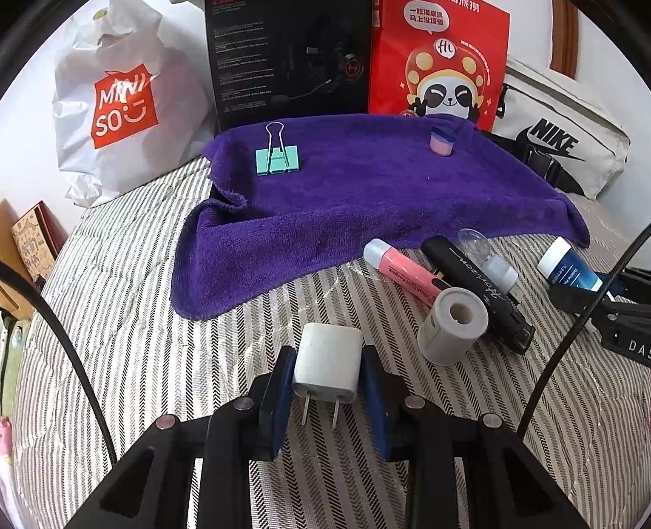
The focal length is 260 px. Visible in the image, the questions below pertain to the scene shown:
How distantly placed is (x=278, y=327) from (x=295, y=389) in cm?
4.5

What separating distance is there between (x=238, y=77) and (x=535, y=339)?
39.7 centimetres

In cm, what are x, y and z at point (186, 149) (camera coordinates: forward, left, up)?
(28.1, 17.9, 15.3)

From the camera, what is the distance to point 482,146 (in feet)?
0.922

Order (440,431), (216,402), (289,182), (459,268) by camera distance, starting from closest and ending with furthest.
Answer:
(440,431) → (216,402) → (459,268) → (289,182)

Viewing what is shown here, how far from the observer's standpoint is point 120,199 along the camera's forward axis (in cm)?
25.4

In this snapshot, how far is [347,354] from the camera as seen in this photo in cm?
10.0

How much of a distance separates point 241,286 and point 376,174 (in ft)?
0.548

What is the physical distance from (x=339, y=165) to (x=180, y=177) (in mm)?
191

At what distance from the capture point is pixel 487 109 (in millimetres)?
320

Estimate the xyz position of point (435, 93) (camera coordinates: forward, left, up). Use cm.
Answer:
(29.3, -15.6, 25.1)

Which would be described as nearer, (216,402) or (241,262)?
(216,402)

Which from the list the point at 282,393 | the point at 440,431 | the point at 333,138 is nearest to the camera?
the point at 440,431

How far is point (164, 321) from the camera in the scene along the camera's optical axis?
137mm

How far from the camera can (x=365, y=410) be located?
105 millimetres

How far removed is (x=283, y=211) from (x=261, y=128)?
5.80 inches

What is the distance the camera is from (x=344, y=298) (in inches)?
5.85

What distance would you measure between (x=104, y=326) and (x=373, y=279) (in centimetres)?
19.2

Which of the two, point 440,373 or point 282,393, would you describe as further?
point 440,373

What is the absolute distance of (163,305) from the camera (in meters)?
0.146

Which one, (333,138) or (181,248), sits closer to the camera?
(181,248)

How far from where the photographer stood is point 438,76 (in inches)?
10.83

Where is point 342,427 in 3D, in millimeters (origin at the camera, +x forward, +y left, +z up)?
(100, -7, -72)
